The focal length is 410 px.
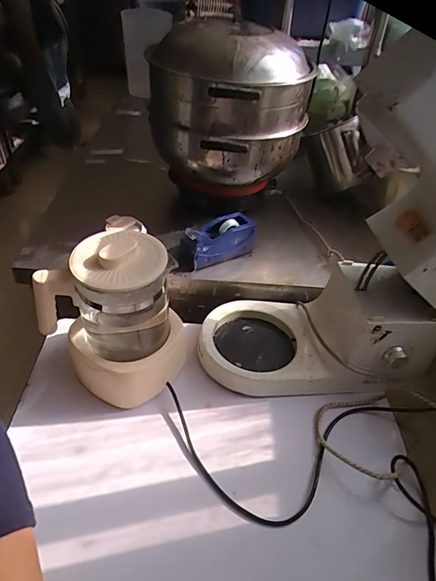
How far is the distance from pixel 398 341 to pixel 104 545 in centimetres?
50.2

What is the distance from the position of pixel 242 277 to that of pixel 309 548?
0.478m

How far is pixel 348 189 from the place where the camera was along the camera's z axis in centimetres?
109.0

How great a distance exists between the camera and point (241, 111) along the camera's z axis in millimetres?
739

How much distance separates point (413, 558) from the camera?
521mm

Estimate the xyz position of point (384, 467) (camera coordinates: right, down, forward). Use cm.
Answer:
(23.1, 24.7, 57.0)

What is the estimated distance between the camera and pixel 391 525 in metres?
0.552

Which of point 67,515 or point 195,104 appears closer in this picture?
point 67,515

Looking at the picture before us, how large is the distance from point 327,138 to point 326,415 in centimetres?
65.3

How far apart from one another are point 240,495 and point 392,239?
0.436 m

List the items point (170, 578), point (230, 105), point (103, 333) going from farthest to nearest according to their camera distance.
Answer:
1. point (230, 105)
2. point (103, 333)
3. point (170, 578)

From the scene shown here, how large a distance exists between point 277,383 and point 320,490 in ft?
0.538

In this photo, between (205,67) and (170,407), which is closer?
(170,407)

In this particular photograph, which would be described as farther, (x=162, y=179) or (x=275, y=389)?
(x=162, y=179)

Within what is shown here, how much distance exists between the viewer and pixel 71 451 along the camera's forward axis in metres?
0.596

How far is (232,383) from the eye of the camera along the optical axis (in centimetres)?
67.0

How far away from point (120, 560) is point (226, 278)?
0.490 metres

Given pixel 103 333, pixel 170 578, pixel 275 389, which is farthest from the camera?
pixel 275 389

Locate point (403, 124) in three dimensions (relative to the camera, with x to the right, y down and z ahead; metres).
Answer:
(0.214, -0.192, 0.473)

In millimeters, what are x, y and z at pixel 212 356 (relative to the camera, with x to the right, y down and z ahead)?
(-9, 111, 686)

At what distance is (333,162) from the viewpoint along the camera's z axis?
1.045 meters

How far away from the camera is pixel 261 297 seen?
83.8cm

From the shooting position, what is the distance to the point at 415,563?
0.517 meters
